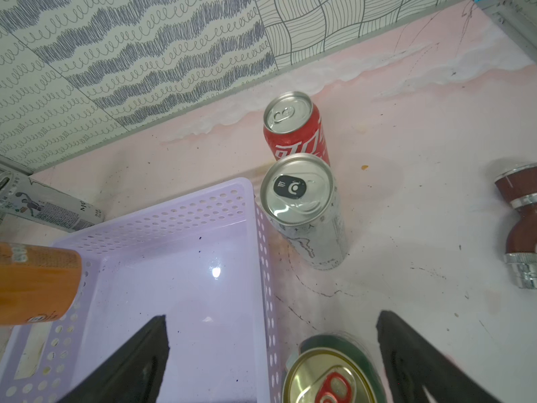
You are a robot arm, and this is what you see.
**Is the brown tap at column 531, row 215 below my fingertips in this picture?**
No.

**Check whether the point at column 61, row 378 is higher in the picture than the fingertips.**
No.

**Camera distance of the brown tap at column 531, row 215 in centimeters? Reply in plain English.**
The depth of the brown tap at column 531, row 215 is 20.8 centimeters.

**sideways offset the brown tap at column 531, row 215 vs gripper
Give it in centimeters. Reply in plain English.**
For the fingers to line up with the brown tap at column 531, row 215, the hand should shift 23.9 centimeters right.

